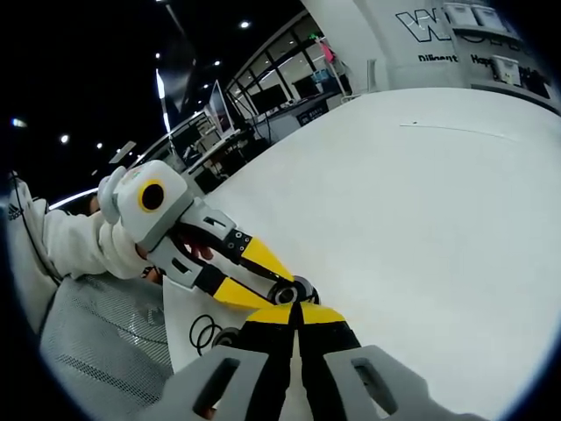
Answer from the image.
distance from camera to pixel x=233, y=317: 0.161 meters
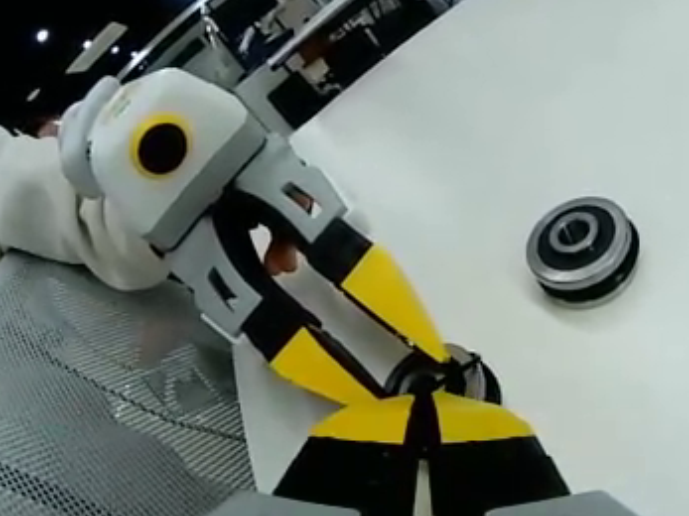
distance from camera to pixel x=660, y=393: 0.096 meters
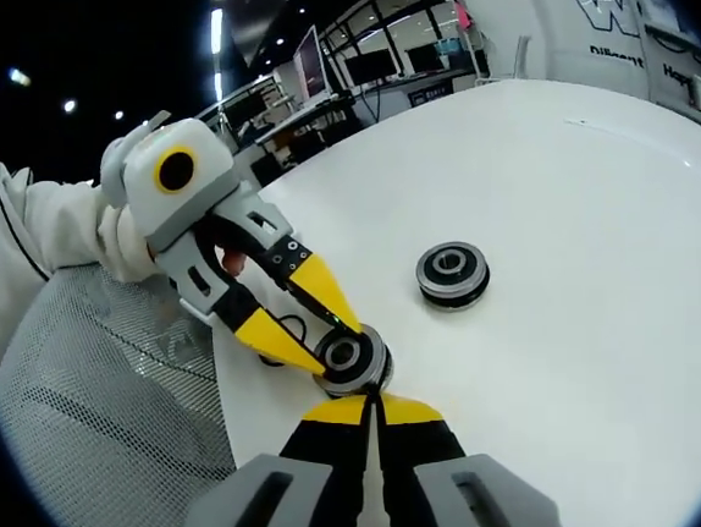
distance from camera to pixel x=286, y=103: 3.909 meters
